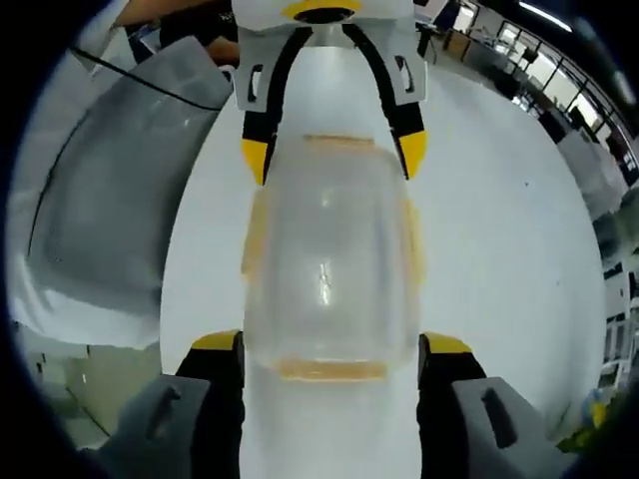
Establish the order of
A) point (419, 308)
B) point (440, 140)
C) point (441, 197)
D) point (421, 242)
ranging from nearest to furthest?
point (419, 308) < point (421, 242) < point (441, 197) < point (440, 140)

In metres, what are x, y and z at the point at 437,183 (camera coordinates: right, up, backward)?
(0.147, 0.079, -0.248)

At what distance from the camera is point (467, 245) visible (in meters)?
0.22

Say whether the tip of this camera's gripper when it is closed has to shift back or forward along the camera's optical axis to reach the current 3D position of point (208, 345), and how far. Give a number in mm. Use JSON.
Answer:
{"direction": "back", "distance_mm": 48}

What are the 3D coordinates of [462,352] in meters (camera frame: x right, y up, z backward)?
(0.061, -0.050, -0.072)

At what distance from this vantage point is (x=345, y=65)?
36.9 cm

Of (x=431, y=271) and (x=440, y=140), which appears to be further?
(x=440, y=140)

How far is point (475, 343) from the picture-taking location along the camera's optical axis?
0.18m

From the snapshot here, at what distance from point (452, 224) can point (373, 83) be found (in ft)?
1.08

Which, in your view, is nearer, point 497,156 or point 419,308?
point 419,308

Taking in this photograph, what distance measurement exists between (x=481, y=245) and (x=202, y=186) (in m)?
0.37

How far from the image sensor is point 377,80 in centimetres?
10.3

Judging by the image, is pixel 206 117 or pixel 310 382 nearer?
pixel 310 382

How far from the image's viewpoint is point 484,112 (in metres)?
0.36

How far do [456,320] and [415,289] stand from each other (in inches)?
2.56

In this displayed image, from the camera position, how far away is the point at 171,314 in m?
0.17

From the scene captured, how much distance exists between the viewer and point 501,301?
0.636ft

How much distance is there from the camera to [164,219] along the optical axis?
0.721 ft

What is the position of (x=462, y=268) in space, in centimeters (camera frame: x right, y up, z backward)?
(15.6, -3.0, -20.7)

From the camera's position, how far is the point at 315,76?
0.34 meters

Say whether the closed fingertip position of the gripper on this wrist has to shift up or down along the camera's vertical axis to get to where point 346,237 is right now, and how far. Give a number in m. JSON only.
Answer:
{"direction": "up", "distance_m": 0.060}

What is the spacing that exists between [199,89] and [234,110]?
0.10m

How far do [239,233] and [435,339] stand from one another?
201 mm

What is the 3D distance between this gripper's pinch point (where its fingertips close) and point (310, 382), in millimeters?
86

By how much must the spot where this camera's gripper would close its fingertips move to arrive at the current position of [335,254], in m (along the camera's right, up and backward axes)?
(-0.004, 0.044, -0.058)

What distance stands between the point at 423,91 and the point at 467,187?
21.2 cm

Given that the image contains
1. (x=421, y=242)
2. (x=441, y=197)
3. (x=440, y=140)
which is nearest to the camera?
(x=421, y=242)
